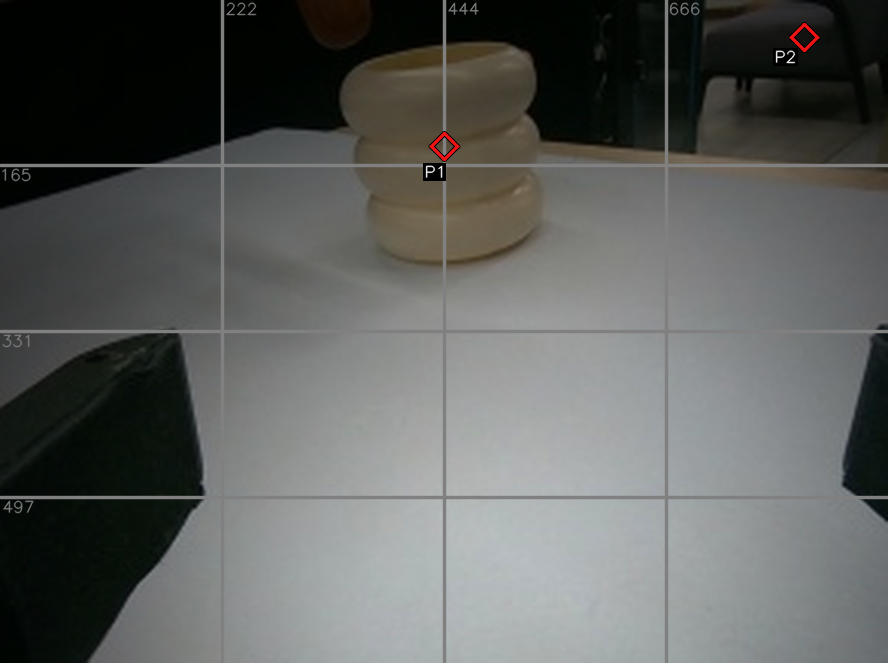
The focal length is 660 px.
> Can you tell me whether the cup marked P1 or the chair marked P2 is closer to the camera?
the cup
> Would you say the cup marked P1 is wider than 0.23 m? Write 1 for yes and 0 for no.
0
